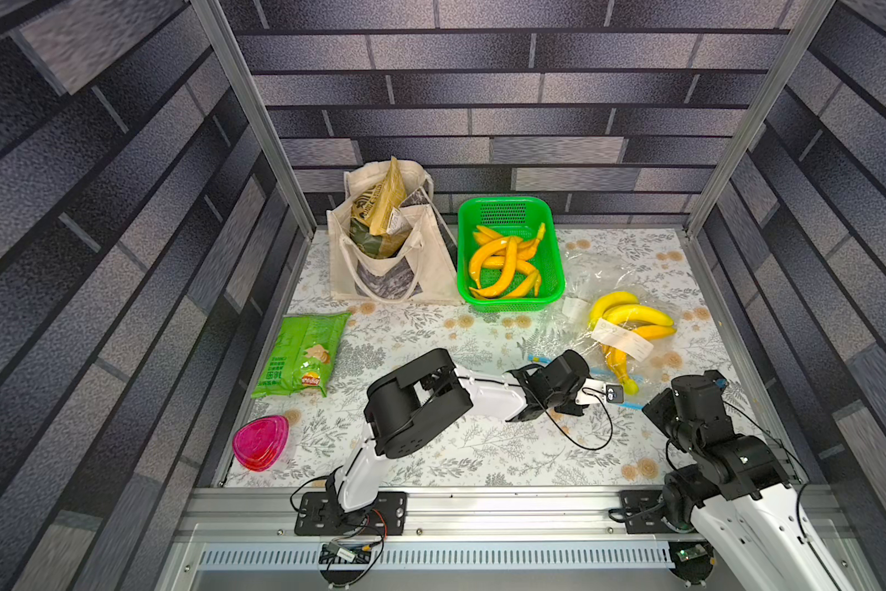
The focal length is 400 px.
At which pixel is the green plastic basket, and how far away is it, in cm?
(516, 217), 121.5 cm
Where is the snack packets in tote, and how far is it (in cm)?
(373, 205), 95.1 cm
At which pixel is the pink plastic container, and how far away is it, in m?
(258, 443), 0.735 m
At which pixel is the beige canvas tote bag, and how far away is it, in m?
(421, 268), 0.920 m
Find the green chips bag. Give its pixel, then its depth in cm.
(304, 350), 90.4 cm
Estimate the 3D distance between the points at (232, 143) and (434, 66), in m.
0.483
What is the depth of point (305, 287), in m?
1.101
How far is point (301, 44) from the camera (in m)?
0.860
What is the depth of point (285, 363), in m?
0.884
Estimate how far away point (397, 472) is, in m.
0.807
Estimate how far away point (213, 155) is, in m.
0.834
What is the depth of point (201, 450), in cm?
80.4
